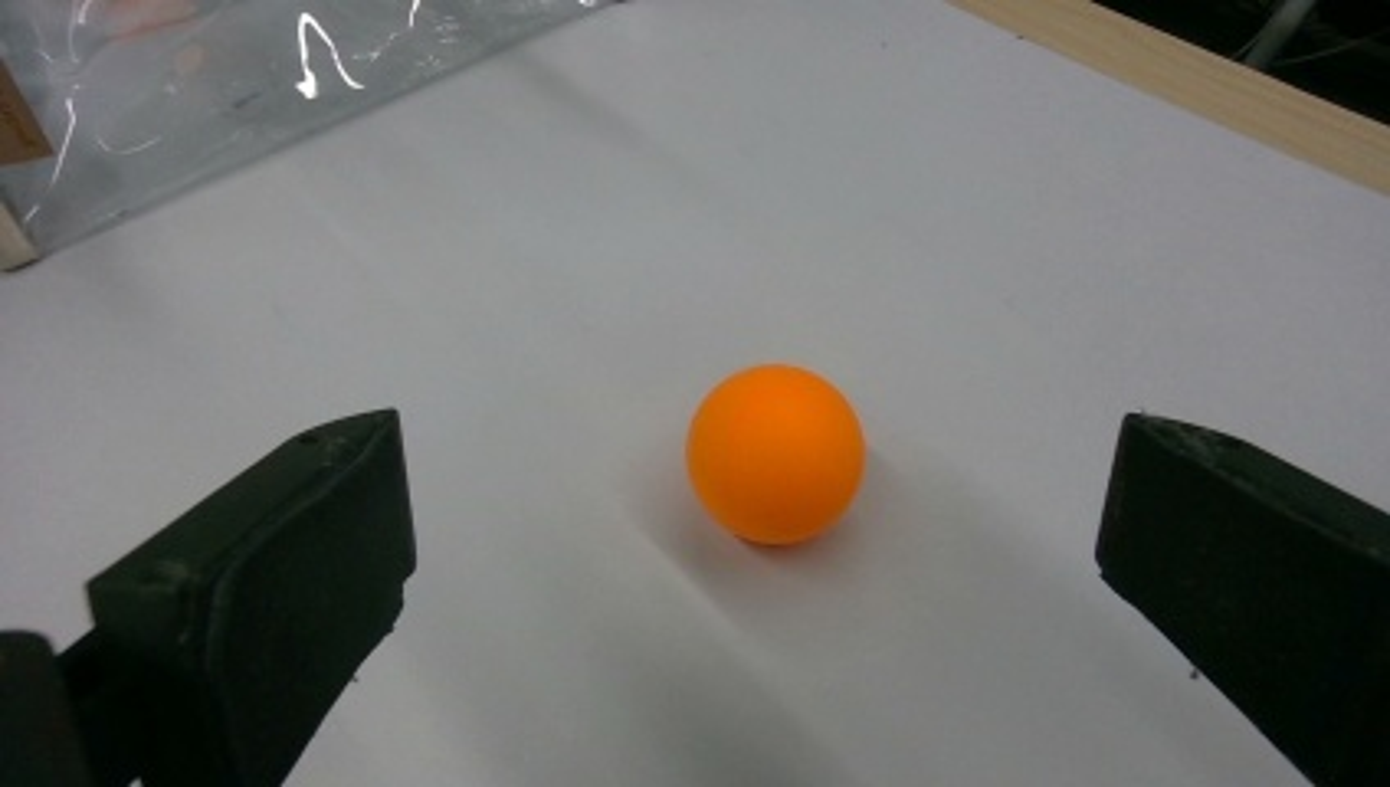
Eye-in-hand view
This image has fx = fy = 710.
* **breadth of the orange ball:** 3.8 cm
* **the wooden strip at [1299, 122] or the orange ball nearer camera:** the orange ball
